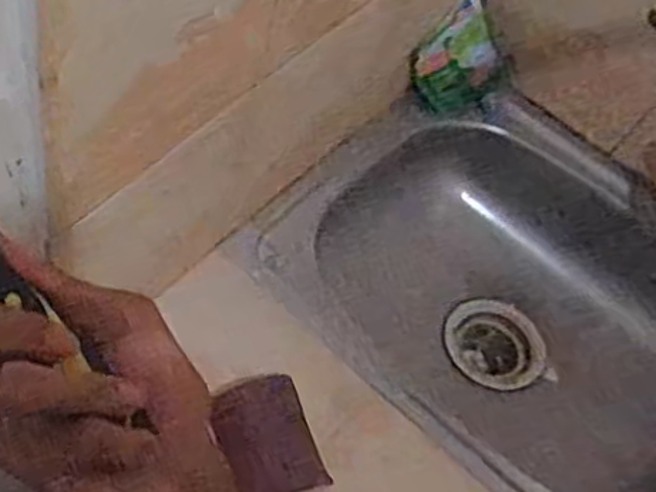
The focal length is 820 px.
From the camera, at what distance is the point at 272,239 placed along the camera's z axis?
2.679 feet

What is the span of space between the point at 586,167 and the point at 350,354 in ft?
1.15

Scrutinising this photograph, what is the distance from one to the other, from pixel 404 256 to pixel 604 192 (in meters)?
0.21

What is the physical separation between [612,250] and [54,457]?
2.569 feet

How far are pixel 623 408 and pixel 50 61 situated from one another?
29.75 inches

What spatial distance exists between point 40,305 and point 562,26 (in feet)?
2.48

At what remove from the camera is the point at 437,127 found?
39.05 inches

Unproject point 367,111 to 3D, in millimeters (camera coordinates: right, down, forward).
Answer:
(36, -152, 981)

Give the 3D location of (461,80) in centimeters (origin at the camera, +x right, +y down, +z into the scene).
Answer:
(13.2, -17.9, 96.6)

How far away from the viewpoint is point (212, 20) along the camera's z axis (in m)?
0.49

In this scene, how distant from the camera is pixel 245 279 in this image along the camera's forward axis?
80.1cm

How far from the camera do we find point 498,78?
97.4cm

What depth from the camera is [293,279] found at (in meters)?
0.81

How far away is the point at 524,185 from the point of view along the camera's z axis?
38.88 inches

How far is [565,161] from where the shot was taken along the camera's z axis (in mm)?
969

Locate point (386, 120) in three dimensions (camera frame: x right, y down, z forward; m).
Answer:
(0.056, -0.142, 0.988)

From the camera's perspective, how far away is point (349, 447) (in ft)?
2.43
